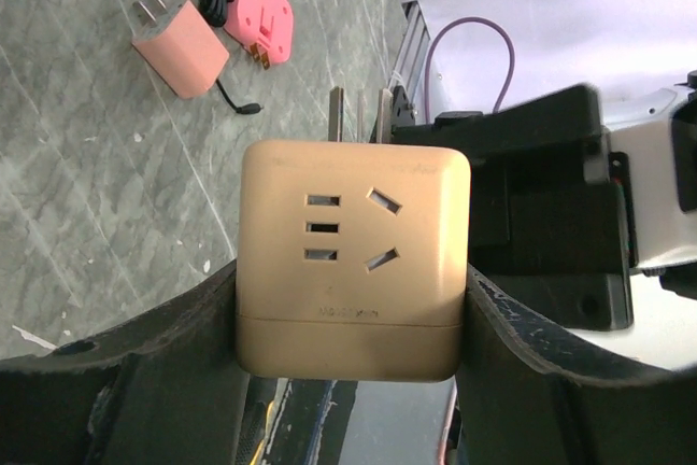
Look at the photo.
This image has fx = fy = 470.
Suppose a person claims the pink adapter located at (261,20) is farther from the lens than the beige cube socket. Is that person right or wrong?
right
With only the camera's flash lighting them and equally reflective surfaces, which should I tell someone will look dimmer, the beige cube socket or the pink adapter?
the pink adapter
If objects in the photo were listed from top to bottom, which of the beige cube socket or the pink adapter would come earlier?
the pink adapter
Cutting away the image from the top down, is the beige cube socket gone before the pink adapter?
no
